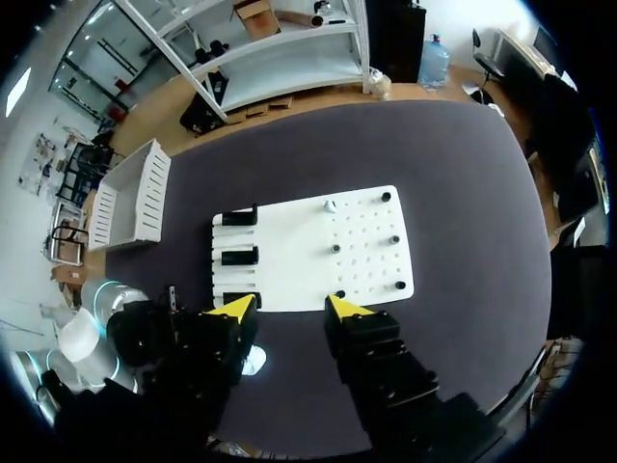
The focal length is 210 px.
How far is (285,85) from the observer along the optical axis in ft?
3.989

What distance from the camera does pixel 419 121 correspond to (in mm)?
290

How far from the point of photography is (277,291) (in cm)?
27.5

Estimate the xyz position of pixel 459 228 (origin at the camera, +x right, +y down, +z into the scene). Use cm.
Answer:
(24.4, 0.5, 23.3)

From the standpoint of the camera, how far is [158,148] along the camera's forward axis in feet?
1.248

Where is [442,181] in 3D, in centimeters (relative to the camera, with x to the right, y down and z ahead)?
(23.1, -6.8, 25.6)

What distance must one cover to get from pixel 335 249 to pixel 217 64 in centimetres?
136.9

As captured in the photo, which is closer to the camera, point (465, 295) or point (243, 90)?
point (465, 295)

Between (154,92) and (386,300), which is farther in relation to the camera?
(154,92)

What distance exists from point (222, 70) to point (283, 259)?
6.404 feet

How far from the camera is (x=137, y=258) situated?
383mm

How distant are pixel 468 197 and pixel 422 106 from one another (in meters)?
0.200

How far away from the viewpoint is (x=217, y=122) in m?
1.455

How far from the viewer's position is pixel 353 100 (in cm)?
121.2

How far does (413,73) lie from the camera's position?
1.057 m

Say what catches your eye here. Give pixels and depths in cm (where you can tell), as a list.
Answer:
- board (318,251): 27.5 cm
- box (135,193)

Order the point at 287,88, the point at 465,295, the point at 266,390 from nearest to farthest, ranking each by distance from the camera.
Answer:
1. the point at 465,295
2. the point at 266,390
3. the point at 287,88

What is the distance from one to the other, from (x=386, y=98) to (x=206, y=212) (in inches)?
55.52
